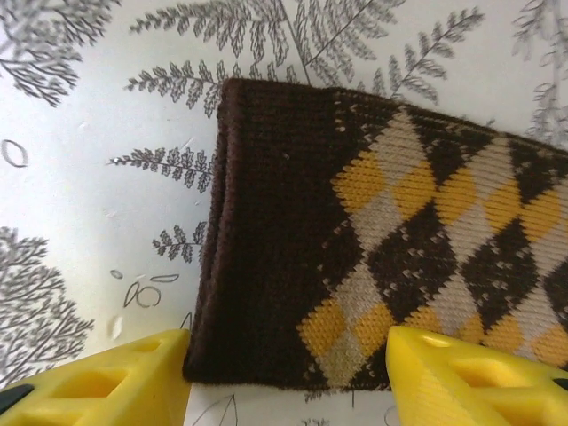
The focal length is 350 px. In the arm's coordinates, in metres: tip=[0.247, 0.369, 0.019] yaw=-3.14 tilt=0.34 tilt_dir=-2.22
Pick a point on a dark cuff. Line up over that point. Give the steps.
Dark cuff: pixel (274, 240)
Where the gripper would land: (291, 344)
Offset right in the image ≈ -0.004 m
Offset up in the image ≈ 0.030 m
Image right, in the arm's axes = (cos(yaw), sin(yaw)) = (cos(-3.14), sin(-3.14)) = (-1.000, -0.002)
Image up, in the arm's axes = (-sin(yaw), cos(yaw)) = (0.002, -1.000)
Move = offset right * image right + offset up * image up = -0.004 * (-1.000, -0.002) + 0.030 * (0.002, -1.000) = (0.004, -0.030) m
Goal = tip + move = (0.247, 0.369) + (0.004, -0.030) = (0.251, 0.339) m
Length of the move = sqrt(0.004^2 + (-0.030)^2) = 0.030 m
Lined up to begin with (within 0.02 m)? 0.030 >= 0.02, so no
